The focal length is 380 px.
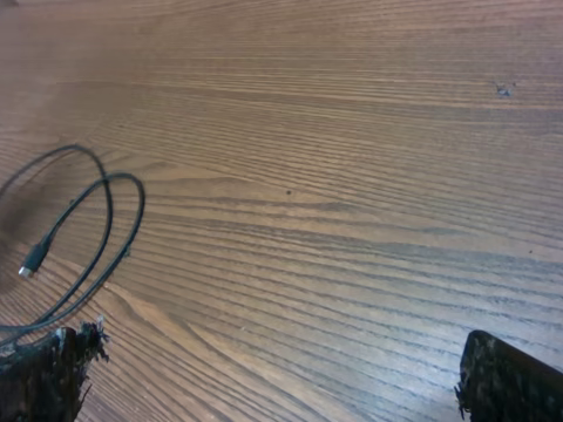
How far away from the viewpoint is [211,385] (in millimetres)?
247

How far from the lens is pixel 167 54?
45.4cm

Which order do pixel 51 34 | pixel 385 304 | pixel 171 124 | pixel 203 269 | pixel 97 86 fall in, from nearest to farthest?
pixel 385 304
pixel 203 269
pixel 171 124
pixel 97 86
pixel 51 34

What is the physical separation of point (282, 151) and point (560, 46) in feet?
0.715

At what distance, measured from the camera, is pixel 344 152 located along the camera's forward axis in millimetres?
297

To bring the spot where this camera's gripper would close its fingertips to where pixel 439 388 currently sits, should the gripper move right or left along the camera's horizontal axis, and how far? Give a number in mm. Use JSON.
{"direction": "right", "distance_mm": 86}

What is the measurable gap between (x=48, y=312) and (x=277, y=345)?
0.708 feet

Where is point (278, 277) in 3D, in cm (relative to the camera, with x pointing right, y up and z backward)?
(-0.2, -4.6, -26.6)

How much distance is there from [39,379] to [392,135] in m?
0.268

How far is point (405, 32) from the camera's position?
0.334 metres

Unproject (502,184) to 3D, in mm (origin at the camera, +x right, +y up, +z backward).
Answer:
(141, 17, -242)

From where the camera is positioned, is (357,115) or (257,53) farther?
(257,53)

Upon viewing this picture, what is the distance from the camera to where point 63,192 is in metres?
0.398

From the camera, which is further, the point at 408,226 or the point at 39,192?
the point at 39,192

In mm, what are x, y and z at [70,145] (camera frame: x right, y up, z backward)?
(-244, 75, -435)

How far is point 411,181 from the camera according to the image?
0.872 ft

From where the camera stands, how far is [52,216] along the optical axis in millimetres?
387

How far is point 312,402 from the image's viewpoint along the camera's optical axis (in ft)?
0.727

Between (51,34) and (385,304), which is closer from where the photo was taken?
(385,304)

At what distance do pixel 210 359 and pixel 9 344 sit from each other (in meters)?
0.201

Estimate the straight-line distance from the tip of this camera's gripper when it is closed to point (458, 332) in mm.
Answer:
158

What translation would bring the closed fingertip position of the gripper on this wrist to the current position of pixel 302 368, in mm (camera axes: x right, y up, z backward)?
(14, -62, -138)

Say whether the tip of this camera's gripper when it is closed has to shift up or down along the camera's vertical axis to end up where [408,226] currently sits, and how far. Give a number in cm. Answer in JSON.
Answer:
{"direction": "up", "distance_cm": 2.4}

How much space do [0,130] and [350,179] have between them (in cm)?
50.5

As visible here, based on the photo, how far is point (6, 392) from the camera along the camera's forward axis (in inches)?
2.58

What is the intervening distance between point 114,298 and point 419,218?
9.60 inches

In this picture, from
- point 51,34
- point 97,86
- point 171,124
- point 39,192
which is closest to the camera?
point 171,124
